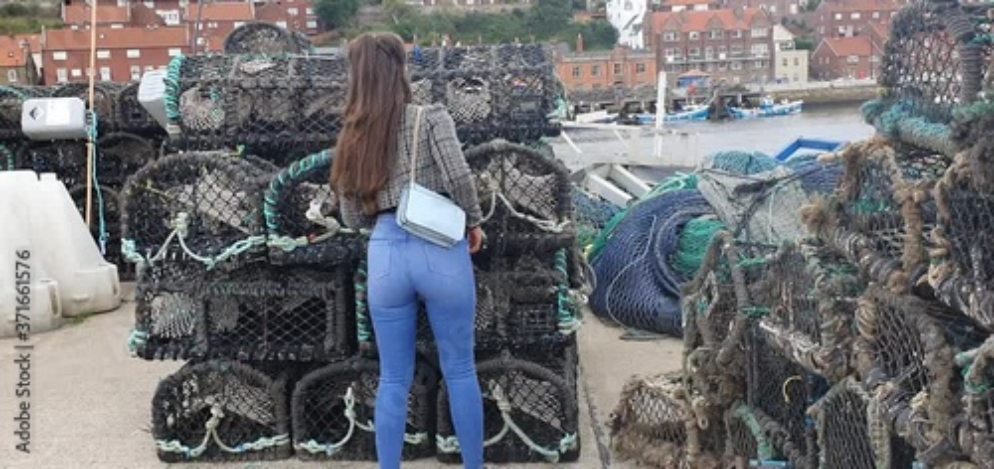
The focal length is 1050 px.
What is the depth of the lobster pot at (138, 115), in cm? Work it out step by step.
Opposite edges: (128, 83), (157, 136)
True size ≈ 37.2 cm
Size in the image = √((157 − 128)² + (136 − 83)²) = 60 px
Depth = focal length × true size ÷ size in the image = 1050 × 37.2 ÷ 60 = 651.0 cm
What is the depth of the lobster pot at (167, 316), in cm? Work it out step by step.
Opposite edges: (166, 261), (166, 359)
True size ≈ 32.3 cm
Size in the image = 359 − 261 = 98 px
Depth = focal length × true size ÷ size in the image = 1050 × 32.3 ÷ 98 = 346.1 cm
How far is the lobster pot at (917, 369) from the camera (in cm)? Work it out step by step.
Opposite edges: (870, 284), (943, 468)
True size ≈ 38.5 cm
Size in the image = √((943 − 870)² + (468 − 284)²) = 198 px
Depth = focal length × true size ÷ size in the image = 1050 × 38.5 ÷ 198 = 204.2 cm
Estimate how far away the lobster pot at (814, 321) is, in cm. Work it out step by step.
Opposite edges: (806, 244), (806, 369)
True size ≈ 30.6 cm
Size in the image = 369 − 244 = 125 px
Depth = focal length × true size ÷ size in the image = 1050 × 30.6 ÷ 125 = 257.0 cm
